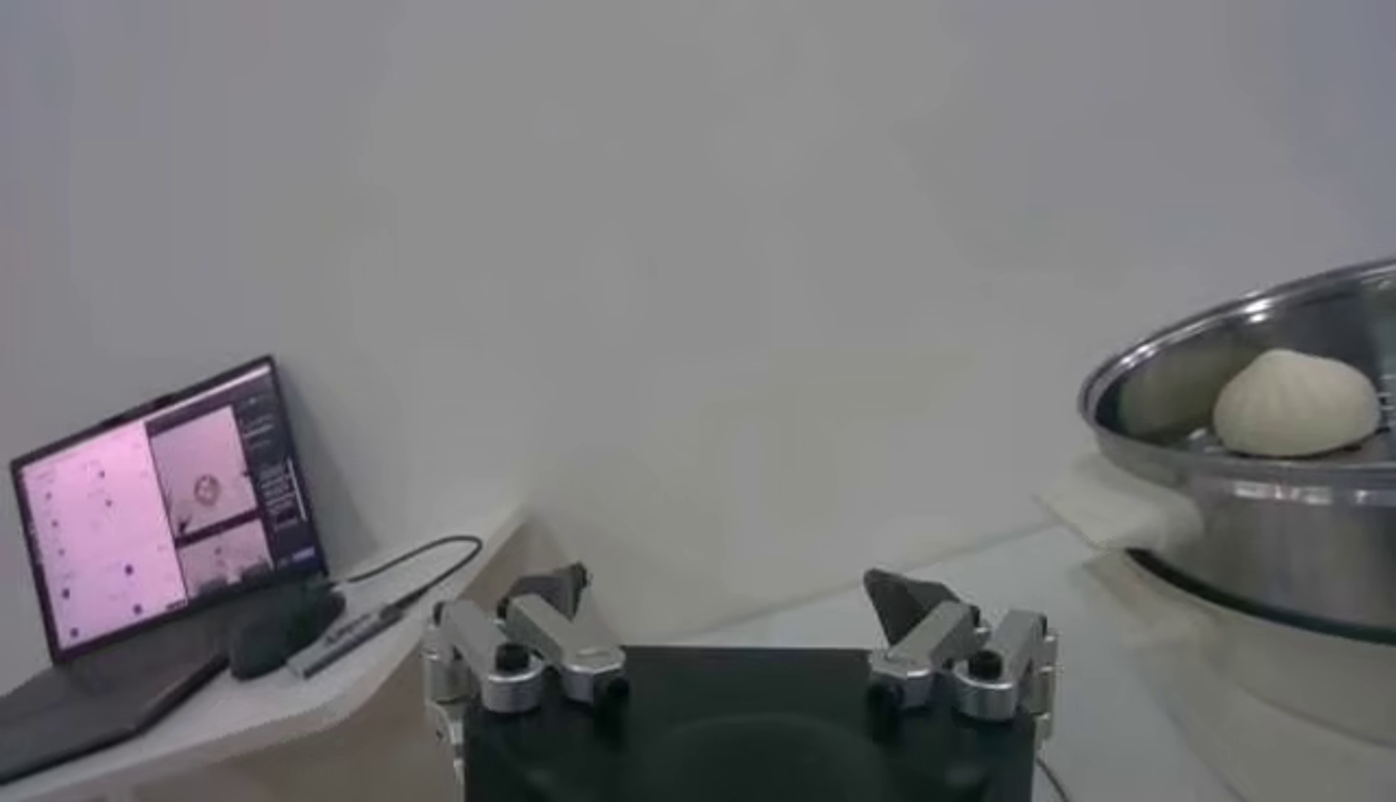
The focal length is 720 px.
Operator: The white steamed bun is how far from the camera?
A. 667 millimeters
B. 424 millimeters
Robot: B. 424 millimeters
